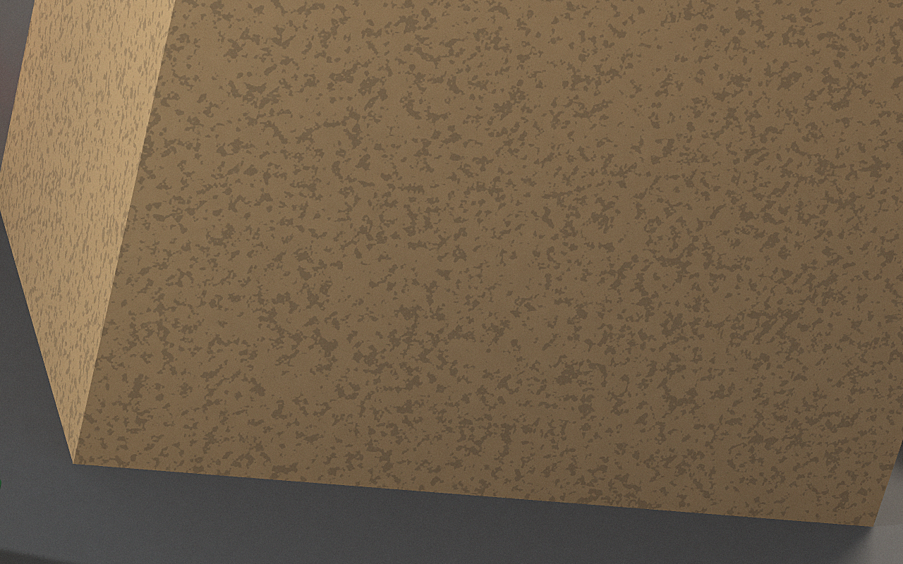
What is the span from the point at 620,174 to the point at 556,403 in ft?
0.295

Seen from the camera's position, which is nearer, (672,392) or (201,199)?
(201,199)

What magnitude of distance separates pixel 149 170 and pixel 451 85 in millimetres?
102

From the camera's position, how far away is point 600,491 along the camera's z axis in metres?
1.208

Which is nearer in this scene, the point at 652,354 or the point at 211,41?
the point at 211,41

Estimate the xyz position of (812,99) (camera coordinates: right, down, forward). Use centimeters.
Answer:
(12.2, -6.2, 115.1)

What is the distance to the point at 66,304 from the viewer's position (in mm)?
1181

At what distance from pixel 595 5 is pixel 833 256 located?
138mm

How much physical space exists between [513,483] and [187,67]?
207mm

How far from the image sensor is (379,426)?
1.171m

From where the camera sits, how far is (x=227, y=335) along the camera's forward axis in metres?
1.139

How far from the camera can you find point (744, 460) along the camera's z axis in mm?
1217

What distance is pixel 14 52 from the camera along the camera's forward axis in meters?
1.443

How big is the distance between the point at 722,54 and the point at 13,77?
39.6cm

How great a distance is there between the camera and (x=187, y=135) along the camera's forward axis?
3.606ft

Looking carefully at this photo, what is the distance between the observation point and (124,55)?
1.134 meters

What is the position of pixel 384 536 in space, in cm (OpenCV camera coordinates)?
(-2.3, 8.7, 115.4)

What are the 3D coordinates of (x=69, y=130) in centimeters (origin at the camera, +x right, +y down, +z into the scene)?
(-13.5, -5.4, 120.3)

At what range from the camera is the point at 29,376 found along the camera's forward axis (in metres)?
1.195

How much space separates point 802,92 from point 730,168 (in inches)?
1.40

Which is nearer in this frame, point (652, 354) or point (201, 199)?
point (201, 199)
